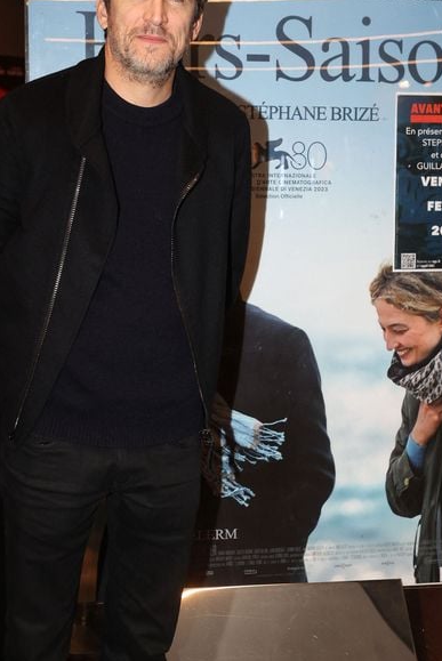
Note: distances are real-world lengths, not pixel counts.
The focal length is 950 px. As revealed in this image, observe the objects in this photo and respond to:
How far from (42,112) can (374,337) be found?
997mm

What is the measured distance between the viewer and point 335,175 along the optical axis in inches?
86.3

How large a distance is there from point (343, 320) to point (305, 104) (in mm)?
512

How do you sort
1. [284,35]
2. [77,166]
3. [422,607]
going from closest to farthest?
[77,166], [284,35], [422,607]

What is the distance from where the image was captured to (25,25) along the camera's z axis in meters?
1.99

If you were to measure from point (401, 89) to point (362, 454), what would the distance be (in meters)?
0.88

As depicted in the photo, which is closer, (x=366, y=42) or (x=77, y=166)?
(x=77, y=166)

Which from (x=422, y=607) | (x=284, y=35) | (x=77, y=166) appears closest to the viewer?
(x=77, y=166)

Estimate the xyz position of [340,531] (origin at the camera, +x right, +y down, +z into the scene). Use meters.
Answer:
(0.30, 0.49, 2.34)

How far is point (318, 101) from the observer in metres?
2.16

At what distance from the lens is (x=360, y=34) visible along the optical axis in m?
2.15

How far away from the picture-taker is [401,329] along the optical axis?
2.29 meters

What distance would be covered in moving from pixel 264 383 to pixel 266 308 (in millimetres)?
176

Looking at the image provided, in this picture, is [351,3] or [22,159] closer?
[22,159]

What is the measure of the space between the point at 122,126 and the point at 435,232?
88 centimetres

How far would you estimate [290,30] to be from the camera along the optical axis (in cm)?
212

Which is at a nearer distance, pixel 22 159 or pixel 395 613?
pixel 22 159

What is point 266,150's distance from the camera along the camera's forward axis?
7.04ft

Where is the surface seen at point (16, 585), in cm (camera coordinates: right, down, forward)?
(-38, 47, 179)

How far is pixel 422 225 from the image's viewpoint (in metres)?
2.24

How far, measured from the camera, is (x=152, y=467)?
5.85ft

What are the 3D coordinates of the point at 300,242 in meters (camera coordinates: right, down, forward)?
(0.19, -0.21, 2.21)

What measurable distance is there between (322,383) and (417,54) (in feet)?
2.63
